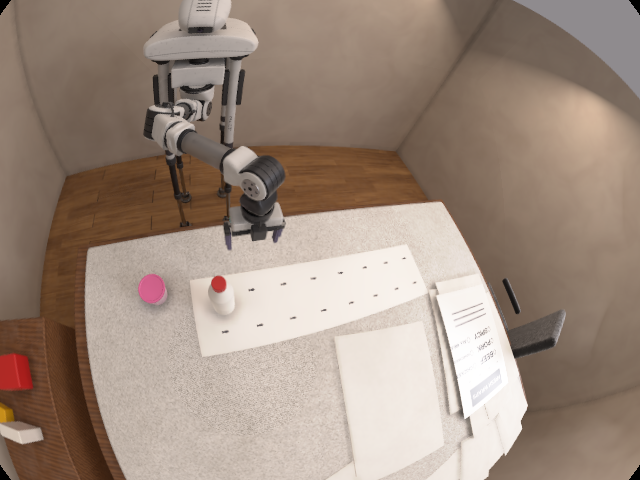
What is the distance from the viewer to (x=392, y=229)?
3.686 feet

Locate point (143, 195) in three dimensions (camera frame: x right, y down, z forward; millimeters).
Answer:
(-1448, -365, 1534)

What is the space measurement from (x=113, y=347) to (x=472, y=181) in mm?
2929

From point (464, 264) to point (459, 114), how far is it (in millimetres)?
1839

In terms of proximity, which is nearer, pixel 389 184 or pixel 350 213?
pixel 350 213

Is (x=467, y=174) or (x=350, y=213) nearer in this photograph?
(x=350, y=213)

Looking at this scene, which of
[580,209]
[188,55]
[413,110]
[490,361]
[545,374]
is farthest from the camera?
[413,110]

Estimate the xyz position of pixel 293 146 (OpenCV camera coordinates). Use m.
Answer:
(-0.281, -0.991, 2.355)

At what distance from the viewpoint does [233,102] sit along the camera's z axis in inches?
34.52

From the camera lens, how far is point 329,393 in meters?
0.664

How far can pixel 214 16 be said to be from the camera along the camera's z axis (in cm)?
44.3

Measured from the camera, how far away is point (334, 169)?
2.362 m

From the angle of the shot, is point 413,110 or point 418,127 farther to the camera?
point 418,127

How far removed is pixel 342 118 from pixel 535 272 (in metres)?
2.477

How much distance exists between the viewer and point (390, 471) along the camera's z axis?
0.537 m

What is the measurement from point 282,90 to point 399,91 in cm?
125.2

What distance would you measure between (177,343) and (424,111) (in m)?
3.144

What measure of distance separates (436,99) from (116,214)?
3.420m

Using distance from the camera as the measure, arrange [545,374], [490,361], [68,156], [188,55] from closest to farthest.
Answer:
1. [188,55]
2. [490,361]
3. [68,156]
4. [545,374]

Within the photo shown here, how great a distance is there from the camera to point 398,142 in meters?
2.850

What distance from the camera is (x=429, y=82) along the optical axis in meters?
2.013

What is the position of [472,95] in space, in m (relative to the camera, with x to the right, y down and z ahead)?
(1.597, -1.514, 1.779)

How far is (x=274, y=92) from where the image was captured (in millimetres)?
1717
